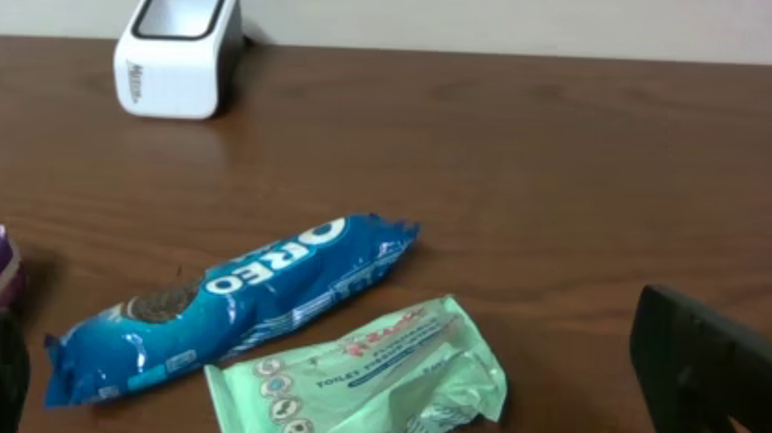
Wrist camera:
Suppose the picture is spun 180°: on which side of the blue Oreo pack does the green packet at (334, 404) land, right or left?
Left
Suppose the robot spins its wrist half a turn around the camera's viewing axis. Would the green packet at (334, 404) then appear left or right of the blue Oreo pack?
Left
